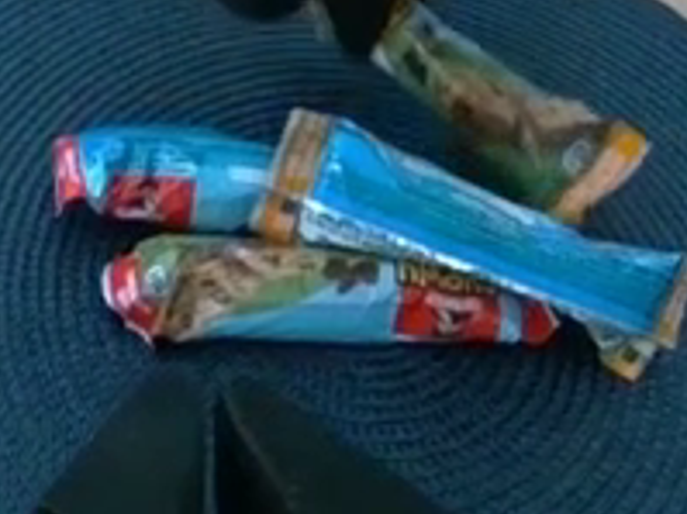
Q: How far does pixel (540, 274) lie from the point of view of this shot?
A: 343 mm from the camera.
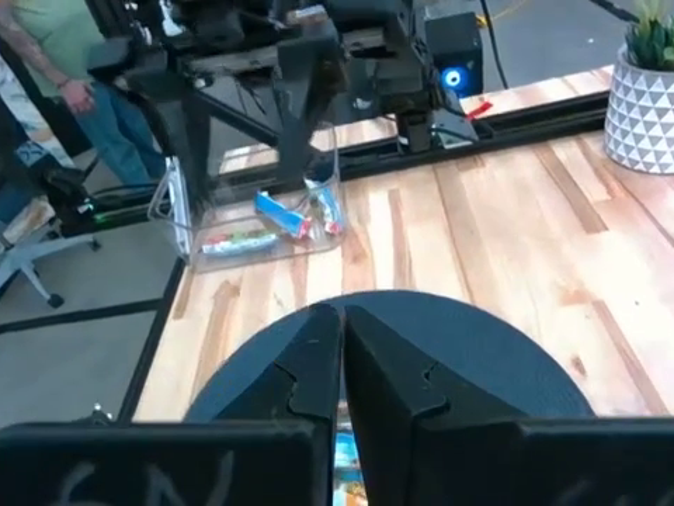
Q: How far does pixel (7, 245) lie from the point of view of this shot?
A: 2143 mm from the camera.
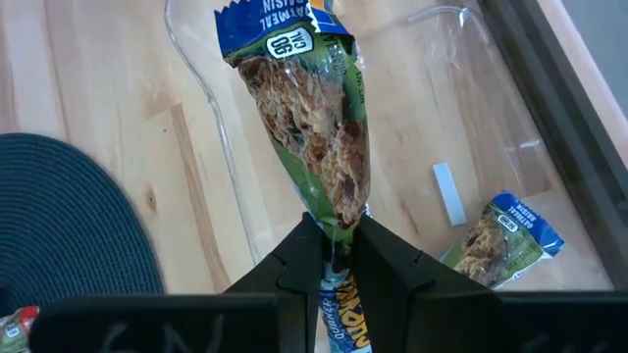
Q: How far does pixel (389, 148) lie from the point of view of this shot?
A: 210 mm from the camera.
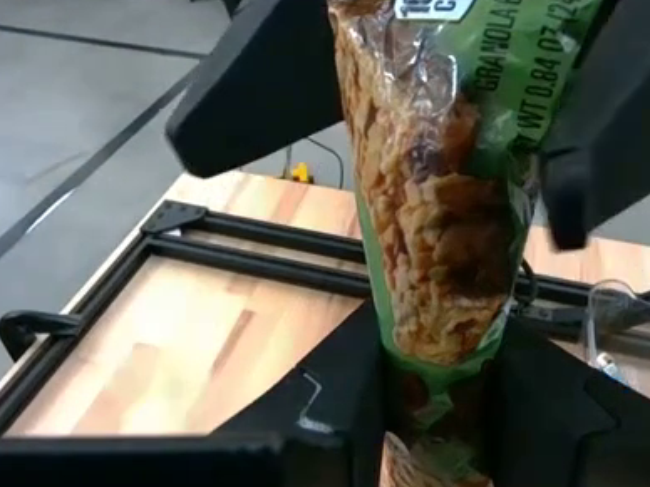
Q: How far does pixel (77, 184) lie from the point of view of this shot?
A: 2243 mm from the camera.
